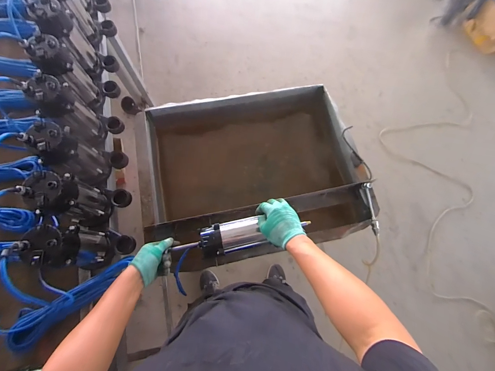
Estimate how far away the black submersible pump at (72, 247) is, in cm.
60.0
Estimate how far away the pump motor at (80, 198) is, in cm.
63.7
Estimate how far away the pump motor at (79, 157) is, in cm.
67.7
